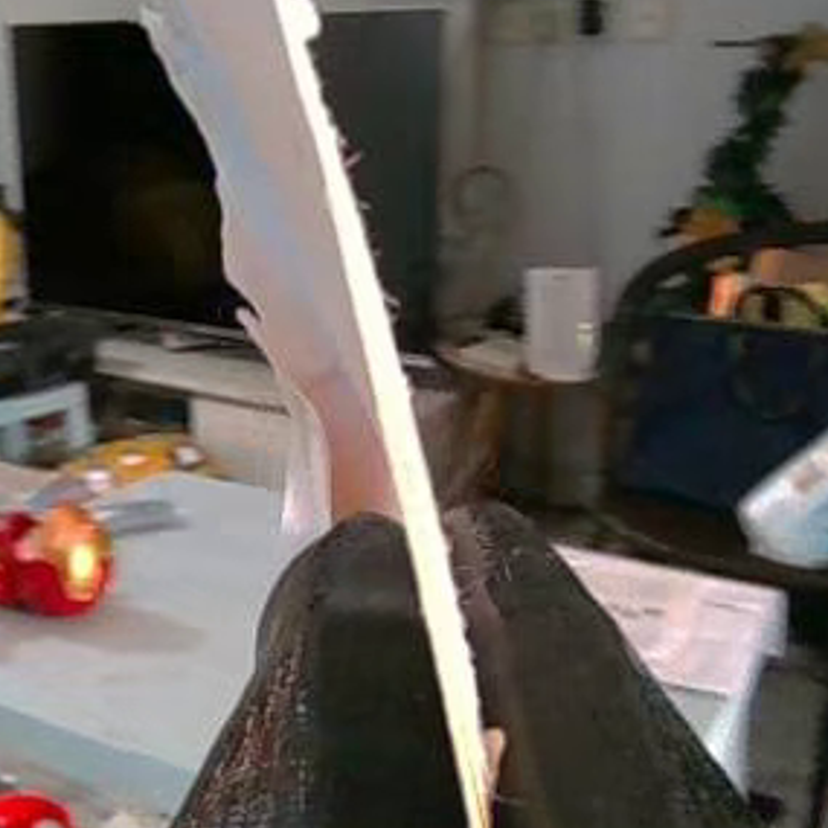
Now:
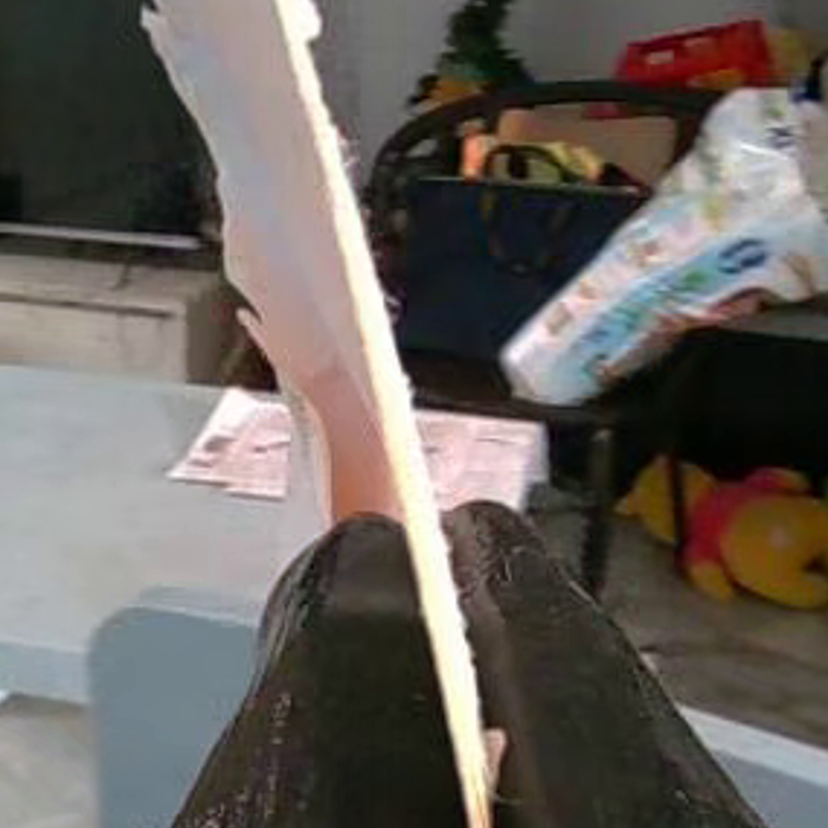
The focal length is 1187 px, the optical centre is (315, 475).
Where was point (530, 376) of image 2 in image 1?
[771, 532]
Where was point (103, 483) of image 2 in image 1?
hidden
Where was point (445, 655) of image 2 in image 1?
on the gripper
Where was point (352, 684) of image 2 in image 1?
on the gripper
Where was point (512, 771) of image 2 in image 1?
on the gripper
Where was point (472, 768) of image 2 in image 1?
on the gripper
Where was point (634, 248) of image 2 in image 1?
out of view
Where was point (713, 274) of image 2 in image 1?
out of view
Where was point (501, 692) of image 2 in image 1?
on the gripper
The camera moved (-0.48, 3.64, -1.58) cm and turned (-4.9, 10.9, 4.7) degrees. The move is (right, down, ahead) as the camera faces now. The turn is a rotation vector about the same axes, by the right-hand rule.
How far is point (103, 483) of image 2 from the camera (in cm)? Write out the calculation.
In image 1: hidden, so can't triangulate
Depth ~ 109.5 cm
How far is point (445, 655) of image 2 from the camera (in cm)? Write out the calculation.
In image 1: it moves with the camera, so can't triangulate
Depth ~ 6.6 cm
